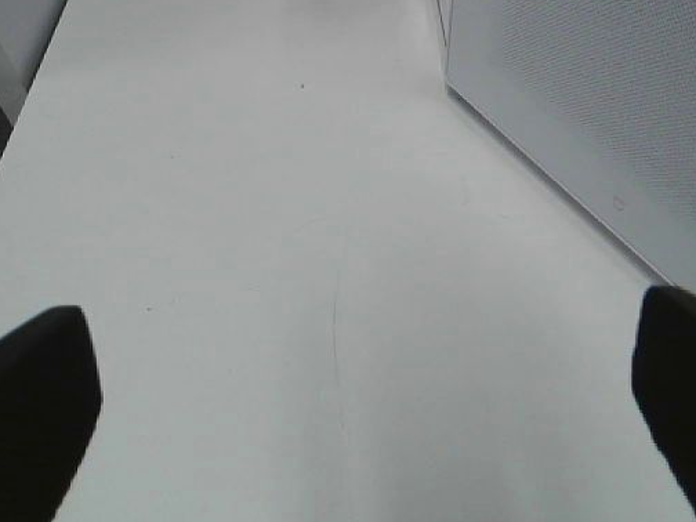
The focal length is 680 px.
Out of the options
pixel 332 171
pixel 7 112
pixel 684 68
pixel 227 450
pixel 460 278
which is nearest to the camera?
pixel 684 68

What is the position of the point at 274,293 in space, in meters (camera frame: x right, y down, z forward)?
(-0.046, 0.020, 0.432)

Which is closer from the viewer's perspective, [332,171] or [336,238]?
[336,238]

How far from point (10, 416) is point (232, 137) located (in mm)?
439

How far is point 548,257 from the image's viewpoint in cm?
43.6

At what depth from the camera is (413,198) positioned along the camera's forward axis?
1.547ft

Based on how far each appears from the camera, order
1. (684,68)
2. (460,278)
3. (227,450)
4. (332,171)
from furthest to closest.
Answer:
(332,171) > (460,278) > (227,450) > (684,68)

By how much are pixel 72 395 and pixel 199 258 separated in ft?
1.121

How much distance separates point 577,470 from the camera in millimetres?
356

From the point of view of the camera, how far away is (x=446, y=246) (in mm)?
446

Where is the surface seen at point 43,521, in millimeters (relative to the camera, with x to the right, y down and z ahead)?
(-46, 39, 108)

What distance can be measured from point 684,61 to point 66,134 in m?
0.433

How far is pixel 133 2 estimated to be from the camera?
2.084ft

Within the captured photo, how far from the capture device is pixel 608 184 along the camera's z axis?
0.412 meters

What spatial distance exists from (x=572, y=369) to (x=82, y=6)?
21.29 inches

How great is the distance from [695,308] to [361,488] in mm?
276

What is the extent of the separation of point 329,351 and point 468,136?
0.204 m

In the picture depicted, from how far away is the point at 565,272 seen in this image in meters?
0.428

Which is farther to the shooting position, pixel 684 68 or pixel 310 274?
pixel 310 274

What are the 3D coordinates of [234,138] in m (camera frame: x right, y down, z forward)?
(-0.087, -0.093, 0.517)

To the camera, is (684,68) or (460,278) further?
(460,278)

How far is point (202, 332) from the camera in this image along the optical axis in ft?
1.372

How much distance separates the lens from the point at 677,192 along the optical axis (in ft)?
1.192
